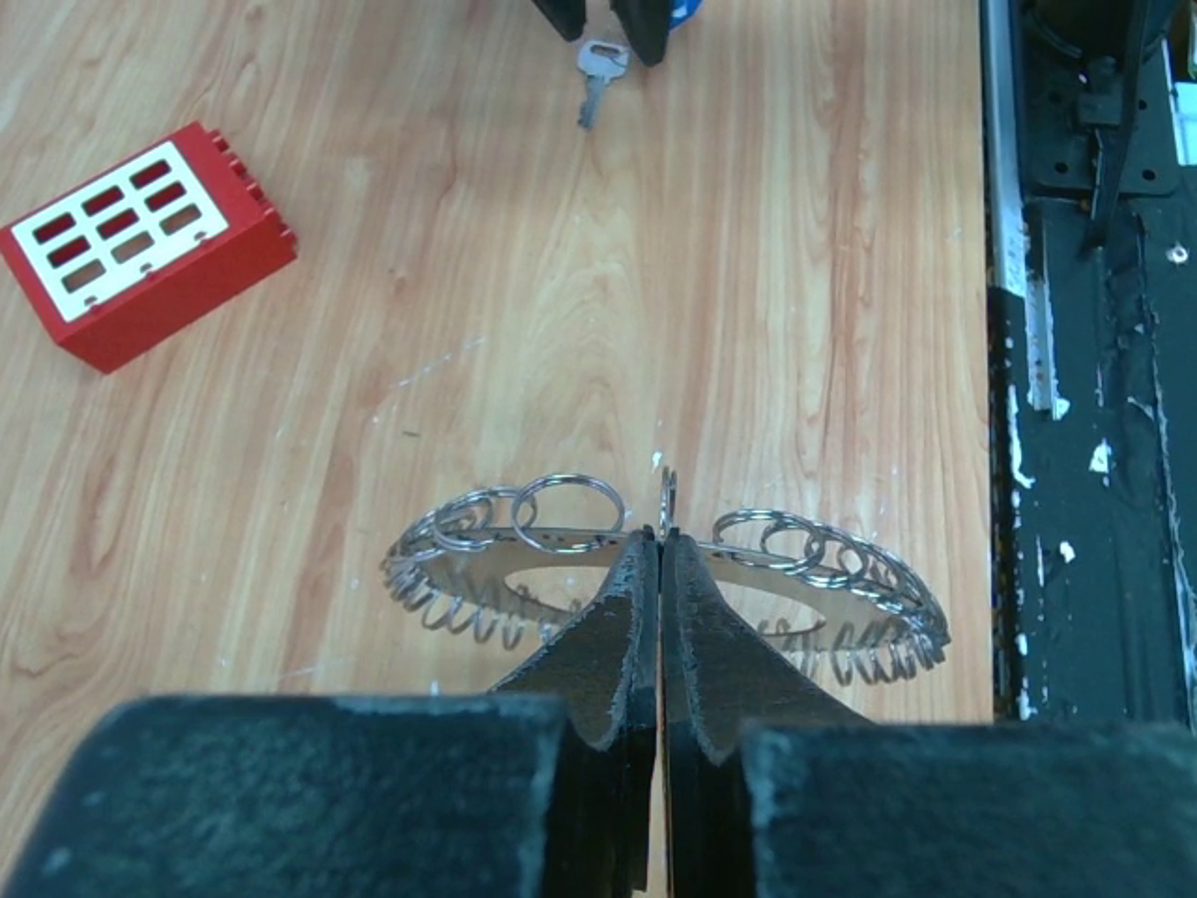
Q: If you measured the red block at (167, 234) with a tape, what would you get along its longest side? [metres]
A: 0.099
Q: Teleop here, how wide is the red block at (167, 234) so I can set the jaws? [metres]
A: 0.070
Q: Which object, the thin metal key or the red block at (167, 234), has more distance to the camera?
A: thin metal key
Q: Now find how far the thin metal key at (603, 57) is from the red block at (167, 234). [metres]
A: 0.215
